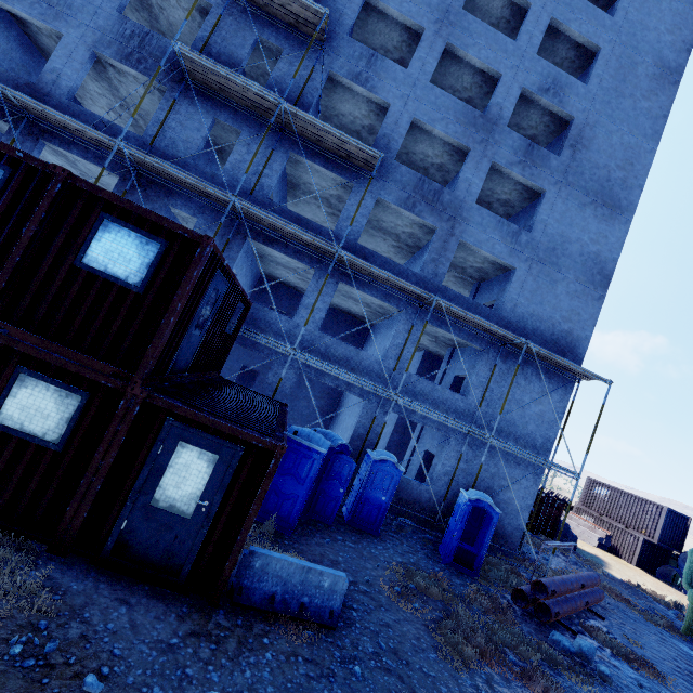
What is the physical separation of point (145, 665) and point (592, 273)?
19.6m

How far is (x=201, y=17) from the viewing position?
1525 centimetres

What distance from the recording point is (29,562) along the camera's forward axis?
4.72m

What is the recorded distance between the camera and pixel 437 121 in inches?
597

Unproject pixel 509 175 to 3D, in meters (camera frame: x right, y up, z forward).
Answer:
(7.80, 8.16, 16.58)

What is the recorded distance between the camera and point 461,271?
19.0 metres

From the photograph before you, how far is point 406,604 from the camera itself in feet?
25.2

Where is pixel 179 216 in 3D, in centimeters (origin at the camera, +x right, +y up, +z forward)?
(-797, 622, 1652)

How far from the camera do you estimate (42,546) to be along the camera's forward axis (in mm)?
4996

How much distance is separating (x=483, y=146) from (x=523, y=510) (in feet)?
52.6

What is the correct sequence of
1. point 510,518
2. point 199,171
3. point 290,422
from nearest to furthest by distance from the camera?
point 199,171, point 510,518, point 290,422

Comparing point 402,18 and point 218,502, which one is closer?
point 218,502

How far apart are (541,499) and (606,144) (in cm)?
2044

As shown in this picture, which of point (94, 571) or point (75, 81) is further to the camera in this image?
point (75, 81)

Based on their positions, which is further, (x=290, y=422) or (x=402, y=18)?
(x=290, y=422)

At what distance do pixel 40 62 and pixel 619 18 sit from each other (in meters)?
27.6

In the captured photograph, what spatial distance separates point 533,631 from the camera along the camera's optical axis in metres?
9.07

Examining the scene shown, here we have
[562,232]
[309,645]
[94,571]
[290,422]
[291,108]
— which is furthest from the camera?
[290,422]

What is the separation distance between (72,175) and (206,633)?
7.03 meters

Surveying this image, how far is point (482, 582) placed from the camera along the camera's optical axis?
10812mm

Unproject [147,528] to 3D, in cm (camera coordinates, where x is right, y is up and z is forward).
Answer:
(-303, -279, 529)

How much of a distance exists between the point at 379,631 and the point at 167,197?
14892 millimetres

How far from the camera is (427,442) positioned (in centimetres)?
1731
